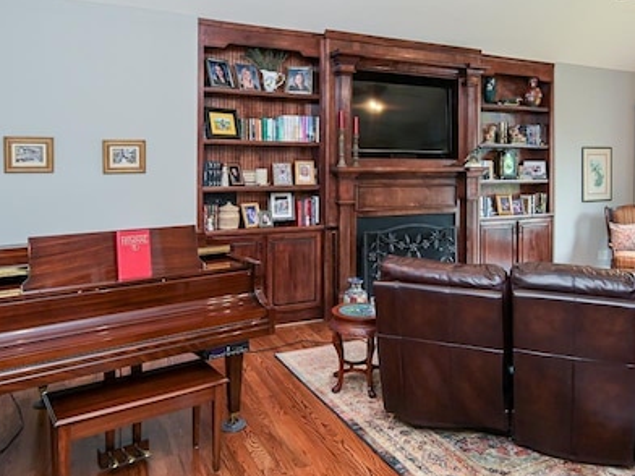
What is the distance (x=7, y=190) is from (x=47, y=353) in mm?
2273

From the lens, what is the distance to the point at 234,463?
2.68m

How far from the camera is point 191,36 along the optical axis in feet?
14.8

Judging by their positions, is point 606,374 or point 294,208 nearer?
point 606,374

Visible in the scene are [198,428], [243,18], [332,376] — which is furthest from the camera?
[243,18]

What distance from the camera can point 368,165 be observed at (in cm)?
510

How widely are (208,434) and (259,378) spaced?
798 millimetres

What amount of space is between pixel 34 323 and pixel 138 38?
2.83 metres

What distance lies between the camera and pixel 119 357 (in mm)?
2427

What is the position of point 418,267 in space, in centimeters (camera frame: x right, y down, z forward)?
(54, 16, 273)

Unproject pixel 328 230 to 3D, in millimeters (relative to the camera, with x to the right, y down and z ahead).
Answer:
(116, -78, 5130)

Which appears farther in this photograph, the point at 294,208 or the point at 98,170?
the point at 294,208

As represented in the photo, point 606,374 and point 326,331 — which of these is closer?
point 606,374

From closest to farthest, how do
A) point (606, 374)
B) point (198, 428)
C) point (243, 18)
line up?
point (606, 374) → point (198, 428) → point (243, 18)

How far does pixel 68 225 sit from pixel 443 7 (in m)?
3.88

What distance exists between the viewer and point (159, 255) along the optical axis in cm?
267

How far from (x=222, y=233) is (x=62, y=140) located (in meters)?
1.45

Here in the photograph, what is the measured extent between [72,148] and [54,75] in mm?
558

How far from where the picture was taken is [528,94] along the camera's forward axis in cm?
625

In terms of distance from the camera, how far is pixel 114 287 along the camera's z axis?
2.50m

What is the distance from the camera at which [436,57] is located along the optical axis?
547 cm

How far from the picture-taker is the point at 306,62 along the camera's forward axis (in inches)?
203

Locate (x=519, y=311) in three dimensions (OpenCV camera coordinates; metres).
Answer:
(0.98, 0.35, 2.47)
